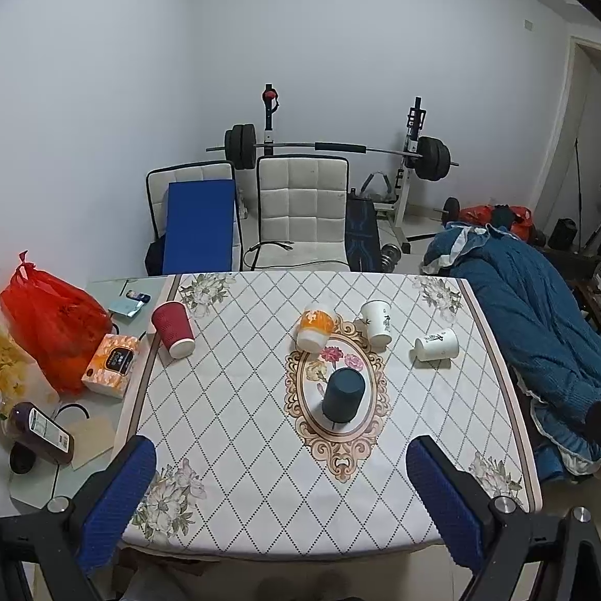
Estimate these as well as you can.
Operator: To grasp the dark cup at (344, 395), what opening width is needed?
a) 29.2 cm
b) 13.8 cm
c) 61.9 cm
d) 6.5 cm
Robot: d) 6.5 cm
Operator: Is the white cup at (376, 322) or the patterned table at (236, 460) the nearer one?
a) the white cup
b) the patterned table
Robot: b) the patterned table
Operator: The red cup at (173, 329) — real length?
a) 13.0 cm
b) 9.0 cm
Robot: a) 13.0 cm
Operator: Of the red cup at (173, 329) and the dark cup at (344, 395), which is a longer way from the camera?
a) the red cup
b) the dark cup
Robot: a) the red cup
Operator: quick check: the orange cup at (314, 327) or the blue blanket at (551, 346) closer to cam?
a) the blue blanket
b) the orange cup
Robot: b) the orange cup
